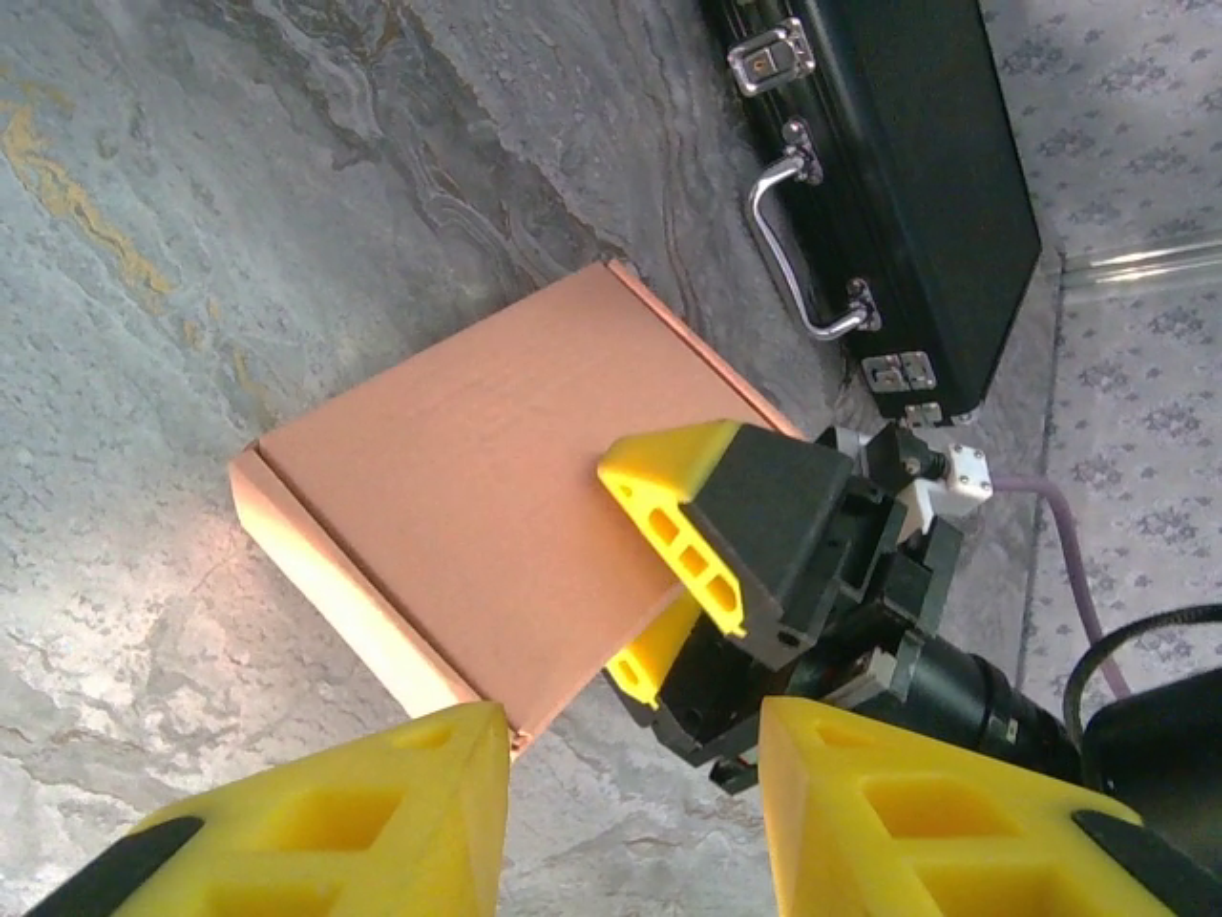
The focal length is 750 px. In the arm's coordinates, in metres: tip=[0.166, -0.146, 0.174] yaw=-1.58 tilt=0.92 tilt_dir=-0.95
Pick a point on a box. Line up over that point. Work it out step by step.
Box: at (459, 495)
Where the gripper would land: (200, 603)
Offset right in the image: about 0.047 m
Offset up in the image: about 0.029 m
Image right, in the arm's axes = (cos(yaw), sin(yaw)) = (cos(-1.58), sin(-1.58)) = (-0.009, -1.000)
Image up, in the arm's axes = (-sin(yaw), cos(yaw)) = (1.000, -0.009)
Move = offset right * image right + offset up * image up = 0.047 * (-0.009, -1.000) + 0.029 * (1.000, -0.009) = (0.029, -0.047) m
Goal = tip + move = (0.166, -0.146) + (0.029, -0.047) = (0.195, -0.193) m
Length of the move = sqrt(0.029^2 + (-0.047)^2) = 0.055 m
Already lined up (within 0.02 m)? 0.055 >= 0.02, so no
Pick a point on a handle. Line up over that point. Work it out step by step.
Handle: at (774, 247)
Where the gripper would land: (200, 603)
Offset right in the image: about 0.273 m
Offset up in the image: about 0.161 m
Image right, in the arm's axes = (cos(yaw), sin(yaw)) = (cos(-1.58), sin(-1.58)) = (-0.009, -1.000)
Image up, in the arm's axes = (-sin(yaw), cos(yaw)) = (1.000, -0.009)
Move = offset right * image right + offset up * image up = 0.273 * (-0.009, -1.000) + 0.161 * (1.000, -0.009) = (0.159, -0.274) m
Goal = tip + move = (0.166, -0.146) + (0.159, -0.274) = (0.325, -0.420) m
Length of the move = sqrt(0.159^2 + (-0.274)^2) = 0.317 m
Already lined up (within 0.02 m)? 0.317 >= 0.02, so no
